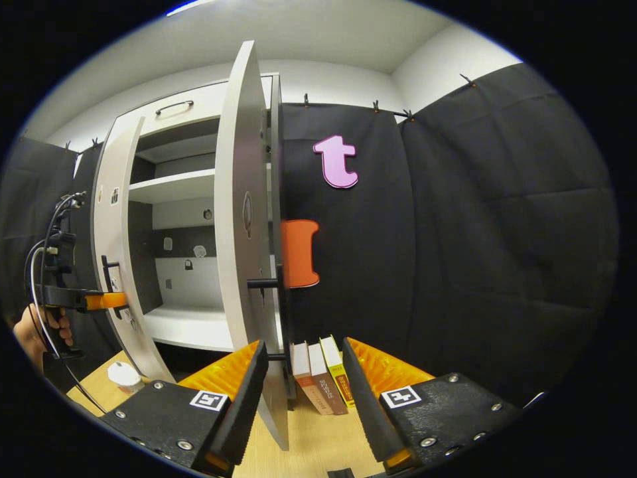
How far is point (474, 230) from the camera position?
2.186 ft

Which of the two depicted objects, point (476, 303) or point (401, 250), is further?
point (401, 250)

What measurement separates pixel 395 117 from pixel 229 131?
1268 millimetres

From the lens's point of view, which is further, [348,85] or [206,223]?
[348,85]

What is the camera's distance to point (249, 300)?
200 millimetres

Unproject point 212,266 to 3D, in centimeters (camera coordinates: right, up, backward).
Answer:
(-39.8, -11.7, -72.8)

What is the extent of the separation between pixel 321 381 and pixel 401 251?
73.1 centimetres

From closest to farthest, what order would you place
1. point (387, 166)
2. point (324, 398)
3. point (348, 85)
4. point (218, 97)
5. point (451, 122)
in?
1. point (218, 97)
2. point (324, 398)
3. point (451, 122)
4. point (387, 166)
5. point (348, 85)

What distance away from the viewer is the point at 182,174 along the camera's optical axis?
0.367 m

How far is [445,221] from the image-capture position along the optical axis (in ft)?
2.691

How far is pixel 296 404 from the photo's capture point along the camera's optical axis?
565 millimetres

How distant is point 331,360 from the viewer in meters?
0.484

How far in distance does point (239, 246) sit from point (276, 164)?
0.962 ft

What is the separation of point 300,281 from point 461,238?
2.397 feet

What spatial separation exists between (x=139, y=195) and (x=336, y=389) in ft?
2.912

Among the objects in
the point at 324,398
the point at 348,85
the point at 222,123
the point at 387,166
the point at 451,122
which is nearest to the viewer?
the point at 222,123

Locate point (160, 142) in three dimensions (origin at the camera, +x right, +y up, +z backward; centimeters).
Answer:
(-45.7, 33.2, -43.7)

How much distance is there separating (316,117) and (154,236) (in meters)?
1.002

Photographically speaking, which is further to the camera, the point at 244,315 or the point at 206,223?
the point at 206,223

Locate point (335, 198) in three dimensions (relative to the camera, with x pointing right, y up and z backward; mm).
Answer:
(78, 205, -945)

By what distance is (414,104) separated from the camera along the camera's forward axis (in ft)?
4.282

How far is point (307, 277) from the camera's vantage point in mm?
938

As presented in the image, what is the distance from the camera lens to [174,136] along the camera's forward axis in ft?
1.409
